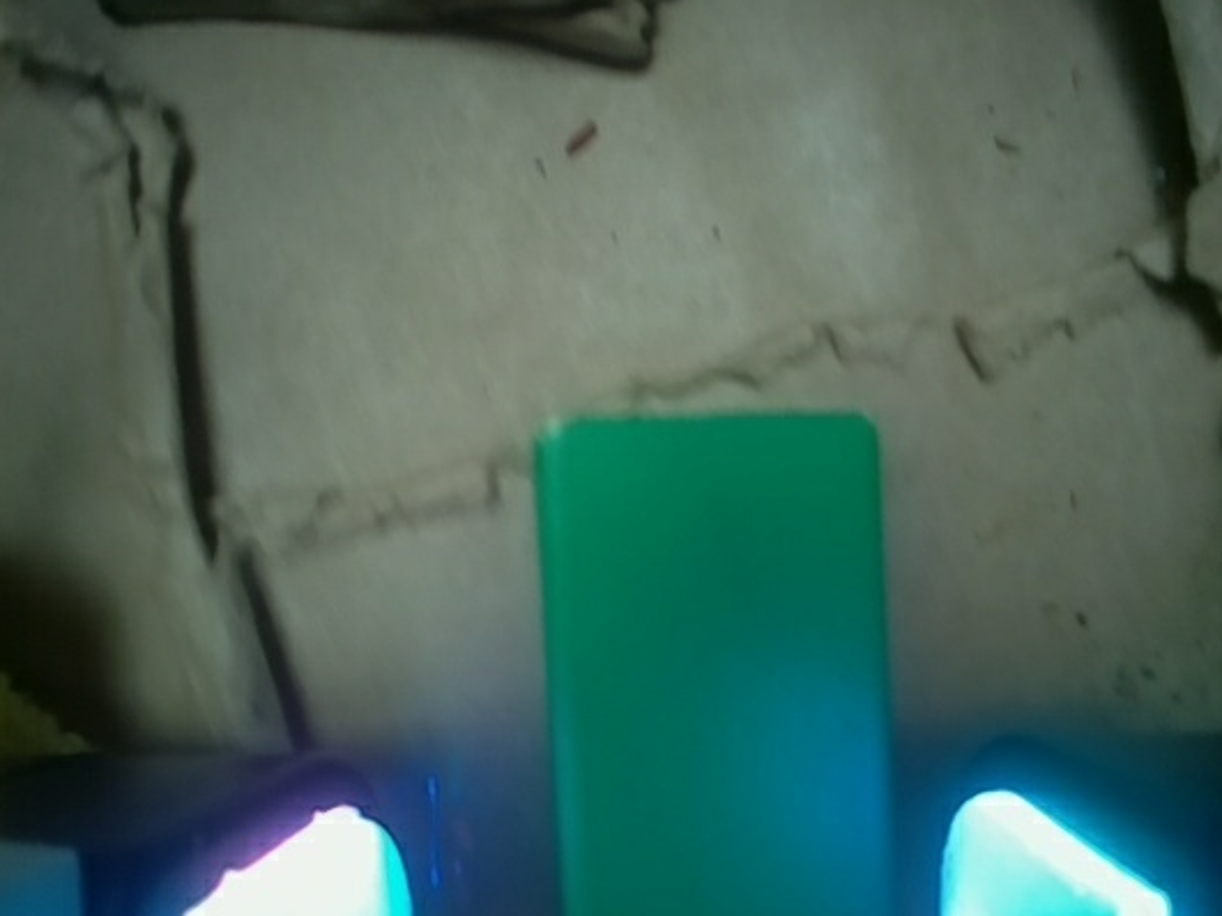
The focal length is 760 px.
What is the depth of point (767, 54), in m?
0.072
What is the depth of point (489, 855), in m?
0.076
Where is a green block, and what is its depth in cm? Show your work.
Pixel: (712, 546)
Opposite edges: (552, 756), (890, 742)
Size in pixels = sqrt((890 - 552)**2 + (756 - 742)**2) = 338 px
Actual size ~ 2.9 cm
Depth = focal length * actual size / size in pixels = 760 * 2.9 / 338 = 6.5 cm
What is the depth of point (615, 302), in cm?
7.3
